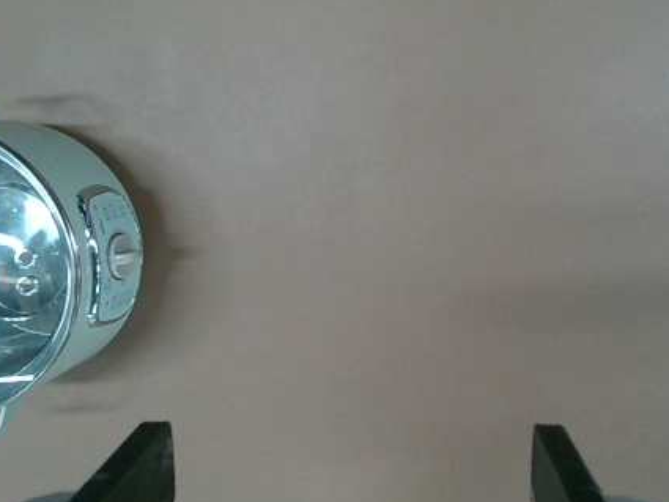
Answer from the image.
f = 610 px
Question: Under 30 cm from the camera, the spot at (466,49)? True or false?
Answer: False

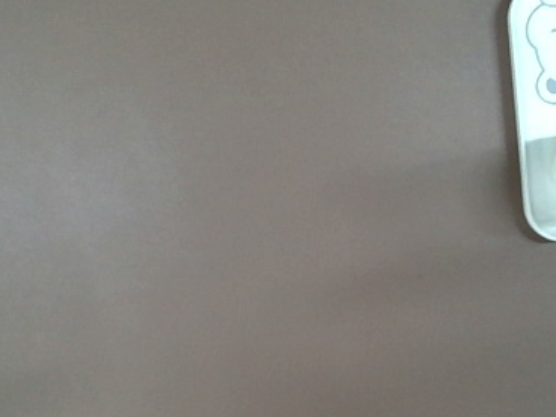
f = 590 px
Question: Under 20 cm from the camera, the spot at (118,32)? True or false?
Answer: False

